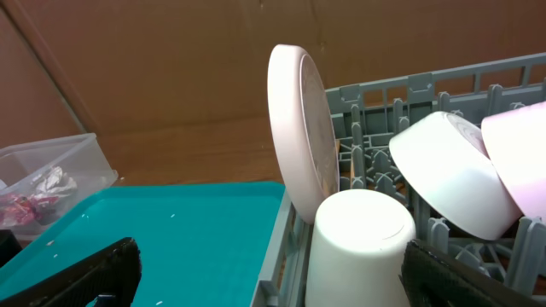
Query: How far is the small white cup at (364, 225) from my fingertips (millimeters)?
Result: about 77 millimetres
